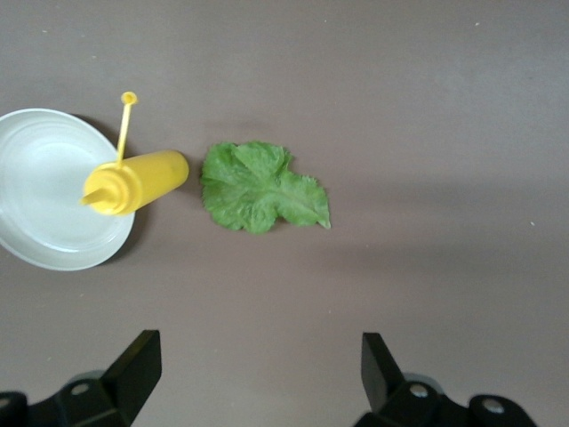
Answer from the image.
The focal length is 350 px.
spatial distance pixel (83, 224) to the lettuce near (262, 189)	24 cm
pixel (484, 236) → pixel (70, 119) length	52 cm
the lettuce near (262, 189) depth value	42 cm
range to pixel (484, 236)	43 cm
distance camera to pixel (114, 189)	27 cm
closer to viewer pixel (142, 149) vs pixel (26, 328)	Pixel (142, 149)
